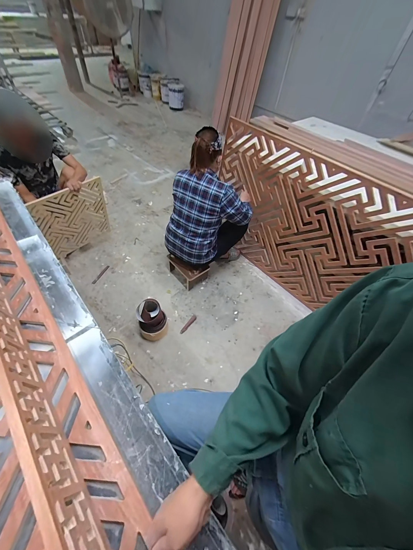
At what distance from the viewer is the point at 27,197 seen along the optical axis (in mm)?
1531

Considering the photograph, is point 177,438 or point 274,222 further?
point 274,222

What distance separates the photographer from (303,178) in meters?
1.315

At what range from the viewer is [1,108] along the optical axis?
1.143m

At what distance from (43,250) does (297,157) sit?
1336mm

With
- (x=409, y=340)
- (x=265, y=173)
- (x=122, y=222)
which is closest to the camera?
(x=409, y=340)

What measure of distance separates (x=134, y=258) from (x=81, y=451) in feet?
4.868

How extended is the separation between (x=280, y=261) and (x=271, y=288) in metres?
0.217

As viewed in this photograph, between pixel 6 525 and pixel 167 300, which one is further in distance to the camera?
pixel 167 300

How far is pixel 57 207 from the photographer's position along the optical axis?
53.94 inches

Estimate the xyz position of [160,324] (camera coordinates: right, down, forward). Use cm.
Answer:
(-28.6, 30.7, 139.4)

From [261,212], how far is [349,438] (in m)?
1.563

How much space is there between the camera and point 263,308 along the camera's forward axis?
1.625 m

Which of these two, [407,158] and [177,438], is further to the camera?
[407,158]

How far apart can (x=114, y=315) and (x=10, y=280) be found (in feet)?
2.762

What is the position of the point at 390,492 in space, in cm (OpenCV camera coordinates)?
(15.1, 17.9, 18.5)

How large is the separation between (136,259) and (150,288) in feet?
1.056

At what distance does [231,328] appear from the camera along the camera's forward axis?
1509 millimetres

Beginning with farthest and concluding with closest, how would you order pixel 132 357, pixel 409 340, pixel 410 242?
pixel 132 357
pixel 410 242
pixel 409 340

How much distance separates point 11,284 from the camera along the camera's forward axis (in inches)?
27.34

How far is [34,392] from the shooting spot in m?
0.474

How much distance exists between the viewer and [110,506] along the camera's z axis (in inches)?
16.28

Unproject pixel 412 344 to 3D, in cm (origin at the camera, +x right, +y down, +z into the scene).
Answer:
(17.5, 5.9, 19.1)
